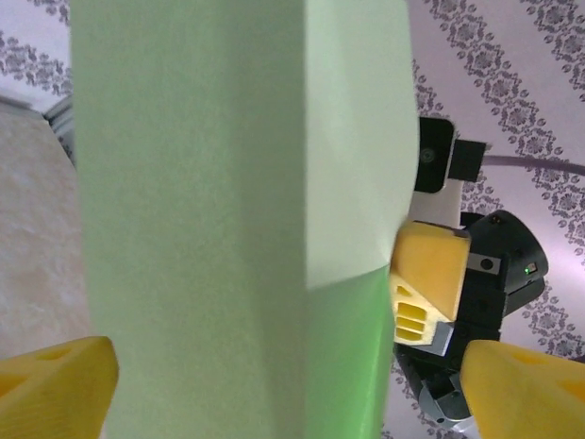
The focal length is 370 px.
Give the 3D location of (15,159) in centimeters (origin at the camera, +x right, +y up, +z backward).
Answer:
(-42.5, 9.3, -55.6)

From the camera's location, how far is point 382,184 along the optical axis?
0.389 feet

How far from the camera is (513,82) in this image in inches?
26.37

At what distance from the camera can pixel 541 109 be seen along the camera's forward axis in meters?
0.668

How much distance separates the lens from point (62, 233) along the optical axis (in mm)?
563

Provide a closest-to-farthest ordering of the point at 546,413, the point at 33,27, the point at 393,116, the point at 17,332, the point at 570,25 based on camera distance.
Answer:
the point at 546,413
the point at 393,116
the point at 17,332
the point at 33,27
the point at 570,25

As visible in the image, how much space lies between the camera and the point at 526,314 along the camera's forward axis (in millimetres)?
698

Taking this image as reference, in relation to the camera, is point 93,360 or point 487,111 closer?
point 93,360

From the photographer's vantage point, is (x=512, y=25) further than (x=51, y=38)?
Yes

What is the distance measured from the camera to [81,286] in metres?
0.537

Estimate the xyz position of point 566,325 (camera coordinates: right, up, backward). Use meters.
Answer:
(0.511, -0.197, -0.691)

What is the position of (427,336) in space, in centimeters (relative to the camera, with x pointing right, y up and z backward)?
(5.7, -4.9, -15.5)

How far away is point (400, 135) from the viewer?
5.42 inches

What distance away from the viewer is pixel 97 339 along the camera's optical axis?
86 mm

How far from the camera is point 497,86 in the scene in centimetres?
67.3

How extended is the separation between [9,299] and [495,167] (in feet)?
2.544

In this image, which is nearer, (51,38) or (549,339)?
(51,38)

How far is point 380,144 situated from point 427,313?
68mm

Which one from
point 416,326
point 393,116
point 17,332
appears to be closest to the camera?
point 393,116

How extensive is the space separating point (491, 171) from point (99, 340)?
29.04 inches

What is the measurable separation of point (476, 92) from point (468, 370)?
2.324 ft

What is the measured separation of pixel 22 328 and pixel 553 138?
2.832 ft

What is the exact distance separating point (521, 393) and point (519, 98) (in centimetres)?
74.4
